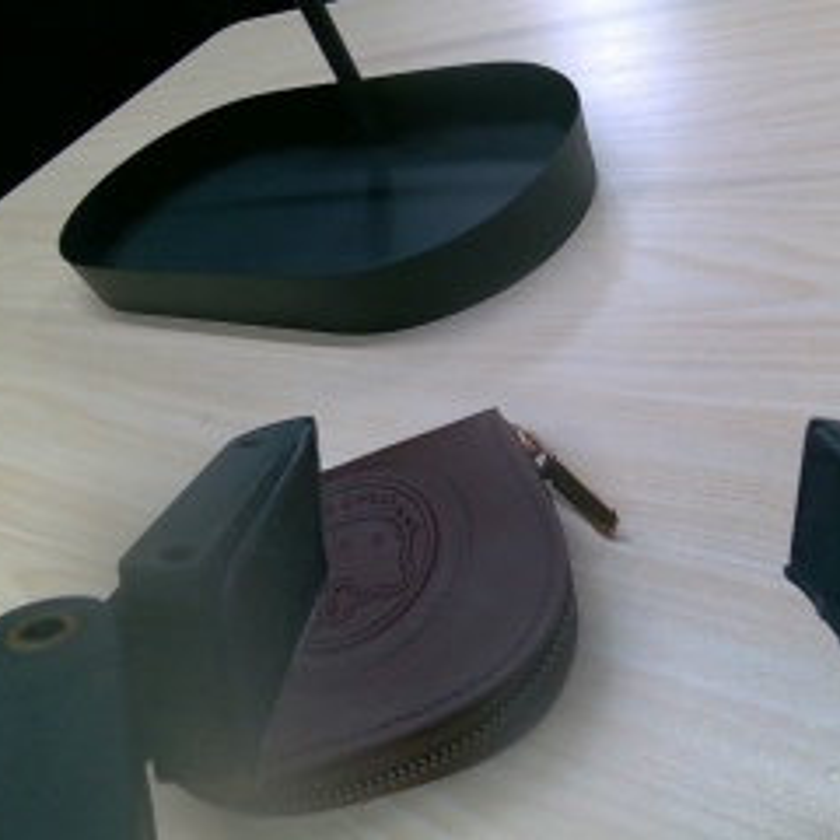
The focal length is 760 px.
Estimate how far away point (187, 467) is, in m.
0.275
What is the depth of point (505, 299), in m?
0.282
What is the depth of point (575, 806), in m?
0.158
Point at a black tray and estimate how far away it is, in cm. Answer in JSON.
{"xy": [278, 218], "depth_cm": 38.8}
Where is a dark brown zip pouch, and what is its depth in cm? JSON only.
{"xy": [348, 600], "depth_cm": 17.7}
